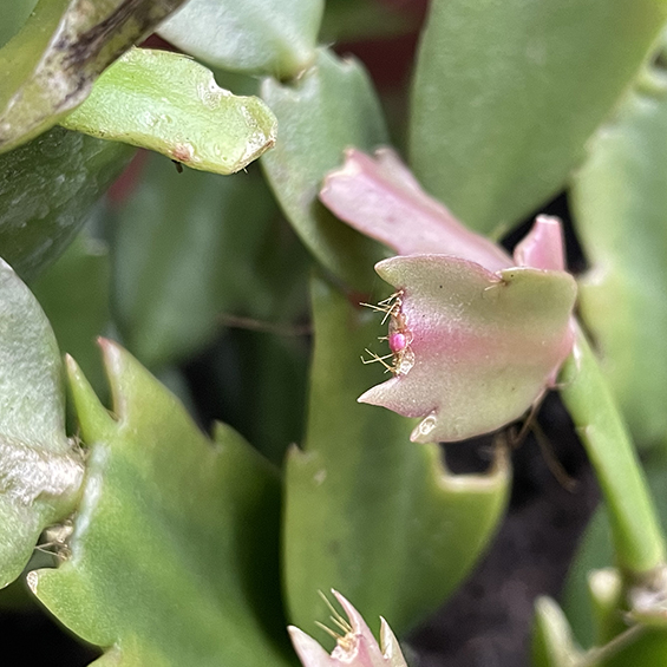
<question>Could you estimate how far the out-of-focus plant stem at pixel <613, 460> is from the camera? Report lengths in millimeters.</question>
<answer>Somewhere near 103 millimeters.</answer>
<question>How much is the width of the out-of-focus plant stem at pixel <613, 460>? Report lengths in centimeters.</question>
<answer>Somewhere near 0.3 centimeters.</answer>
